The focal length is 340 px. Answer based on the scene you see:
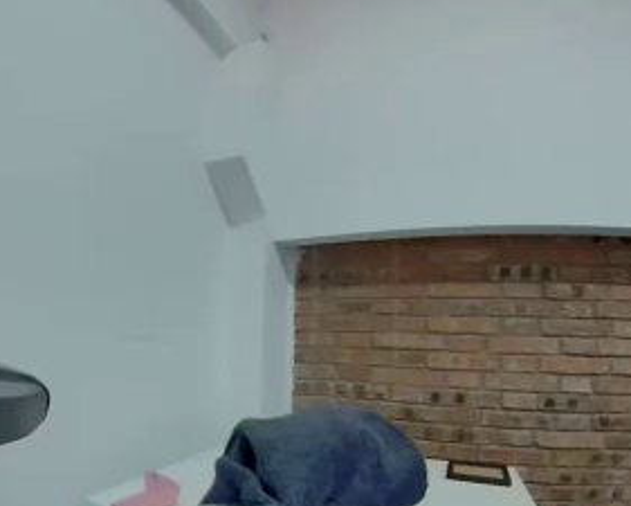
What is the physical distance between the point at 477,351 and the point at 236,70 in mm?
1250

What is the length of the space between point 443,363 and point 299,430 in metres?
1.046

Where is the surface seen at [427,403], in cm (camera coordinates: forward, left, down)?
(100.1, -37.6, 47.1)

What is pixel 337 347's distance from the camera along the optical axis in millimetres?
1148

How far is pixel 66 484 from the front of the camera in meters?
0.454

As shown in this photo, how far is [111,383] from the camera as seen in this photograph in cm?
62.9

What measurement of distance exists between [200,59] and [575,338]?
152.7 centimetres

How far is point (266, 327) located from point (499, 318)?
2.475ft

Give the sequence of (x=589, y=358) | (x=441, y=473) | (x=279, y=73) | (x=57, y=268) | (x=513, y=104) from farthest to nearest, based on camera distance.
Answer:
(x=279, y=73) > (x=513, y=104) > (x=589, y=358) > (x=441, y=473) > (x=57, y=268)

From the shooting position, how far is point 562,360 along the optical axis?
91.3cm

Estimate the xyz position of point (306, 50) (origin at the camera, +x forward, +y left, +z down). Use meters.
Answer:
(1.342, 0.024, -0.820)

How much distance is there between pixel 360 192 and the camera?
1109mm

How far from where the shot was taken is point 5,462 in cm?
36.4

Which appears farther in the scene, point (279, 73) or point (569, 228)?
point (279, 73)

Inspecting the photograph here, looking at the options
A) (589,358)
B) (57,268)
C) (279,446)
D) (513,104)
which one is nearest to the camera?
(279,446)

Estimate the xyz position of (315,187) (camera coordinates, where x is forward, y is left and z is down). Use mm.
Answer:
(1163, -1, -220)

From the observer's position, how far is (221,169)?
1074mm

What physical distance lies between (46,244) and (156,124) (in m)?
0.482

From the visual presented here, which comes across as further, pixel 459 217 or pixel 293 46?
pixel 293 46

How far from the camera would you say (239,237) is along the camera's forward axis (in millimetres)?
1153

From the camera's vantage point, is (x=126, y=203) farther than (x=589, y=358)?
No

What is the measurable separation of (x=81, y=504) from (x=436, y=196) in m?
1.220

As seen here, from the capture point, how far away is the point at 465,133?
105.1cm
